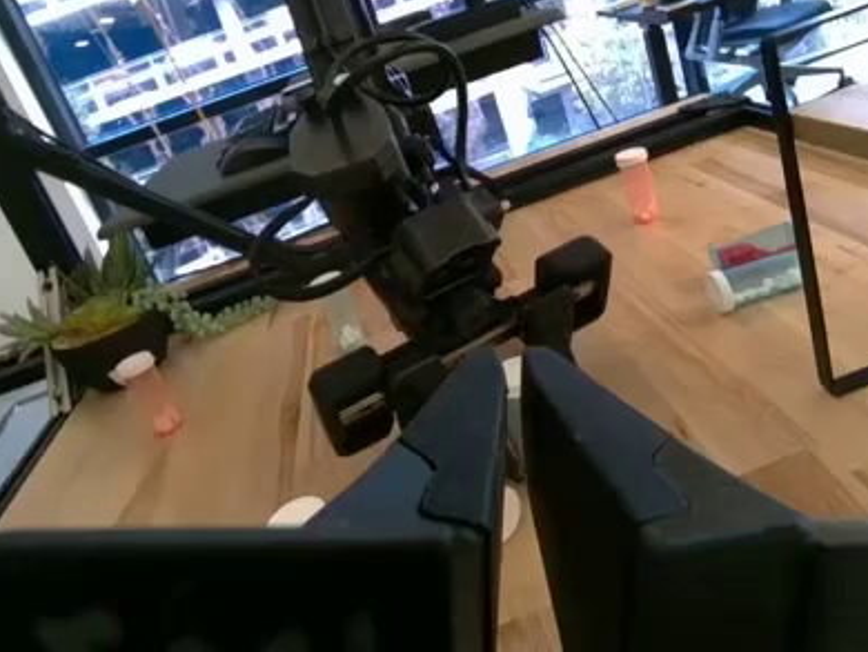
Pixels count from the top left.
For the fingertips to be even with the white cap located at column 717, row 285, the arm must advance 0.326 m.
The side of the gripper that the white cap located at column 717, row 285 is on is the right.
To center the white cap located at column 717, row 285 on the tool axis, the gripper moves 0.156 m to the right and 0.125 m down.
